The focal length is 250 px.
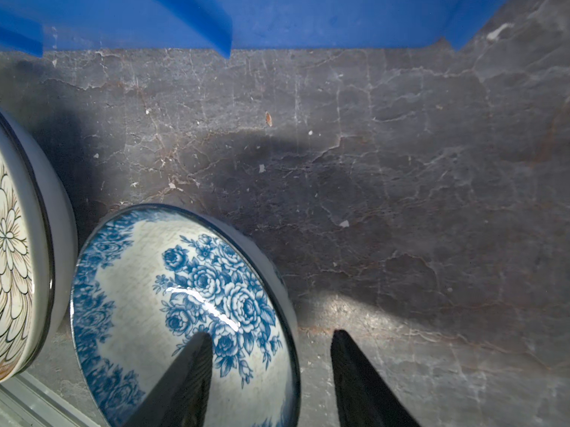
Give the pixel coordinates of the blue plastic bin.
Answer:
(307, 18)

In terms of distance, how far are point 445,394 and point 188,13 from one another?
0.627 feet

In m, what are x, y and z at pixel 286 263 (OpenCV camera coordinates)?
(0.000, 0.026, 0.144)

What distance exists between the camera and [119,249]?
0.392 feet

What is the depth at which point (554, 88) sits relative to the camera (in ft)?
0.330

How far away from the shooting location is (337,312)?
0.139 m

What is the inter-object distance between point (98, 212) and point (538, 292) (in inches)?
10.25

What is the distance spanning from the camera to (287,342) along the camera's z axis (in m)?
0.087

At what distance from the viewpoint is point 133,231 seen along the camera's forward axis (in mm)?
114

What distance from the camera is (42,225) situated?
0.466 ft

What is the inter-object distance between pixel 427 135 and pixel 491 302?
7.5 centimetres

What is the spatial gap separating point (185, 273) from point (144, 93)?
11.2cm

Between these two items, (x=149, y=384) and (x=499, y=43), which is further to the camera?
(x=149, y=384)

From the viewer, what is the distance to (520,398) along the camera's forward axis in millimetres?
119

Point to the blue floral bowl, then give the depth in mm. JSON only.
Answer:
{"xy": [191, 287], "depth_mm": 149}

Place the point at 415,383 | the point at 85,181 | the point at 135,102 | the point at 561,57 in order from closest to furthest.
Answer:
the point at 561,57 < the point at 415,383 < the point at 135,102 < the point at 85,181

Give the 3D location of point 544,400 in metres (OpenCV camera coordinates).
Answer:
(0.111, 0.075, 0.117)

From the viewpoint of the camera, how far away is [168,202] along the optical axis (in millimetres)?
163

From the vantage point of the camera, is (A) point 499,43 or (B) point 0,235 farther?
(B) point 0,235
